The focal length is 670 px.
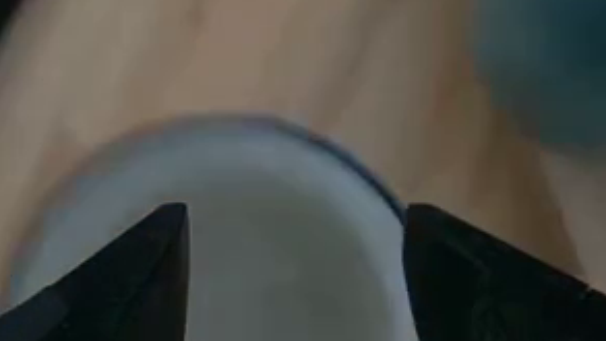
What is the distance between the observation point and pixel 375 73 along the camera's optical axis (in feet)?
0.79

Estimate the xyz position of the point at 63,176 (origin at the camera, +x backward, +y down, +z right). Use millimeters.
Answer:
(-232, 2, -85)

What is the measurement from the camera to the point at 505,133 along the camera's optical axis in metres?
0.24

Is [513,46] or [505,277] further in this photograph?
[513,46]

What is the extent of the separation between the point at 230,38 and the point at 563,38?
0.13 metres

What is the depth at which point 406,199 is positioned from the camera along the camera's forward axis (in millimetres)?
233

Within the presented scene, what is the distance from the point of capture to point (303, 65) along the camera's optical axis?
241 millimetres

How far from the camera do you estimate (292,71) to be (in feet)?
0.79

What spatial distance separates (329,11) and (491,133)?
0.236ft

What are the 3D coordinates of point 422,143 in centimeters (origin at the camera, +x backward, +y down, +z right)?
(-23.7, -1.0, 4.1)

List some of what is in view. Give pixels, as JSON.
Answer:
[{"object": "small white mug", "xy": [243, 286]}]

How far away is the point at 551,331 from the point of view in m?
0.07

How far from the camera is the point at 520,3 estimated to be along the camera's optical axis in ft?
0.48

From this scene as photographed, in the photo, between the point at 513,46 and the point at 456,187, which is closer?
the point at 513,46

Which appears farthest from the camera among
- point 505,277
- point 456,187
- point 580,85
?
point 456,187

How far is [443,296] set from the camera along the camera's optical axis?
0.304ft

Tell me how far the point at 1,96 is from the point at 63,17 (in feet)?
0.12

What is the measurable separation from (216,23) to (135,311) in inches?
7.38
